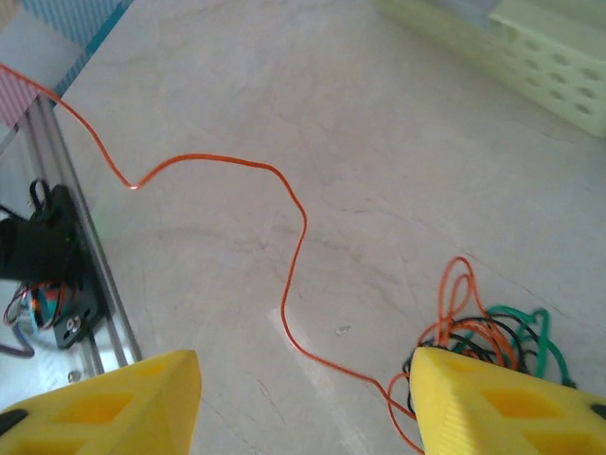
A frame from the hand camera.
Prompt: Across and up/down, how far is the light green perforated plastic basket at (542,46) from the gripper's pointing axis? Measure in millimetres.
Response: Right by 99 millimetres, up by 73 millimetres

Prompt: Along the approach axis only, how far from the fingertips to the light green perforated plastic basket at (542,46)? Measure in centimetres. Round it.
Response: ~10 centimetres

